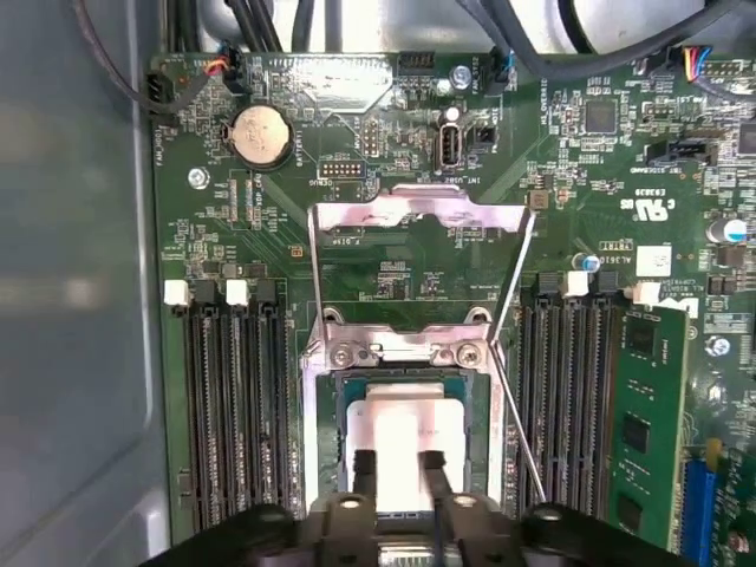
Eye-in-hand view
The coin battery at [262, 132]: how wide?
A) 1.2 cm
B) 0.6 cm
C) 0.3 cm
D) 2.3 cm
D
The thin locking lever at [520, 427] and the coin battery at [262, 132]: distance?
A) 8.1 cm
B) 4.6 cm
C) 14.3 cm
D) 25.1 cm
C
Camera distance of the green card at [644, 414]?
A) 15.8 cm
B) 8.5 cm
A
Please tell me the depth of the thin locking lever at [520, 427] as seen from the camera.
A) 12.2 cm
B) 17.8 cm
B
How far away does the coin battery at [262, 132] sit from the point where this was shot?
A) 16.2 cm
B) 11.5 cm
A
